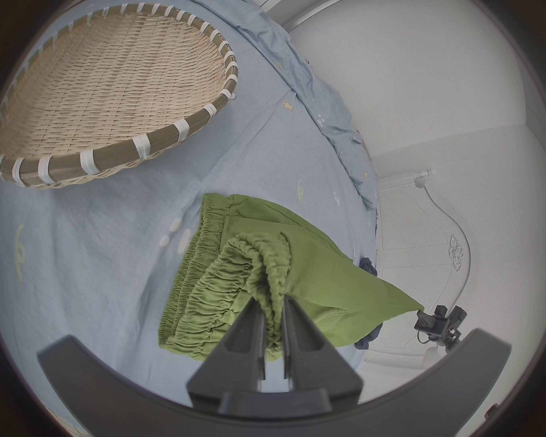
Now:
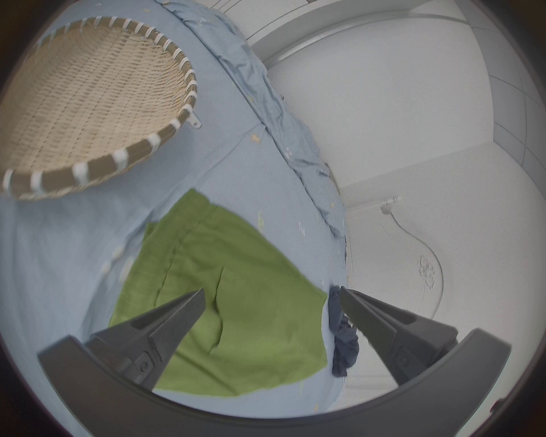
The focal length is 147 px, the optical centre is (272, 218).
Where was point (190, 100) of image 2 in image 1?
[233, 70]
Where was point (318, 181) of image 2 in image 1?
[351, 150]
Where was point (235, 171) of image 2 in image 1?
[274, 140]
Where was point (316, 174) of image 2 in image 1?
[349, 142]
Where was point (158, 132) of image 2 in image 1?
[212, 103]
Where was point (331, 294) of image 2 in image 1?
[361, 265]
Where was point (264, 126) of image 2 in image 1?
[295, 93]
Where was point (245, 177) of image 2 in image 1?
[283, 146]
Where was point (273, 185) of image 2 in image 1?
[310, 154]
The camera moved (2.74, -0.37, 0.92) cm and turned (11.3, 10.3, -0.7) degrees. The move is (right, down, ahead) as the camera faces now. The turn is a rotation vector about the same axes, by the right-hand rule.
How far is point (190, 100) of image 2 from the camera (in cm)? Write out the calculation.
Match in image 1: (233, 70)
Lens distortion: too large to triangulate
Depth ≈ 11.4 cm
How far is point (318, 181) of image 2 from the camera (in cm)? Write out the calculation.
Match in image 1: (351, 150)
Lens distortion: too large to triangulate
Depth ≈ 63.8 cm
